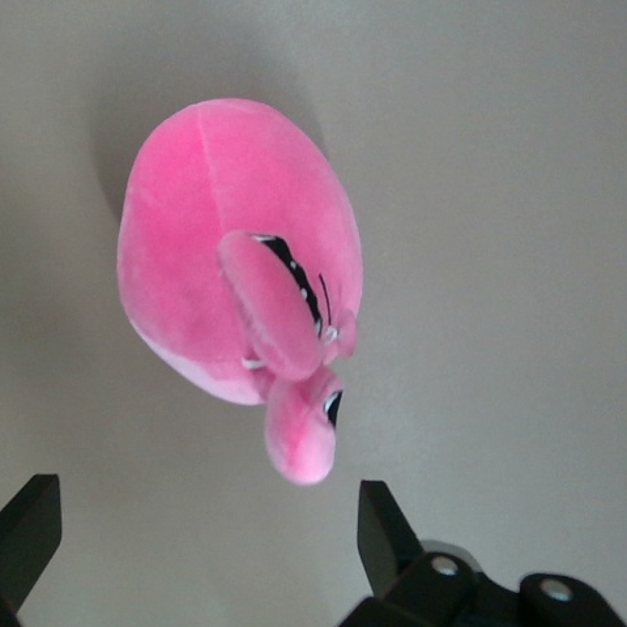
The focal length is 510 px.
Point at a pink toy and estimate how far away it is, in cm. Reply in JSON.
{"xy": [239, 268], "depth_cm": 18.3}
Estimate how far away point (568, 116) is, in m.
0.315
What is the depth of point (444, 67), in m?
0.305
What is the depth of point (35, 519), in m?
0.134
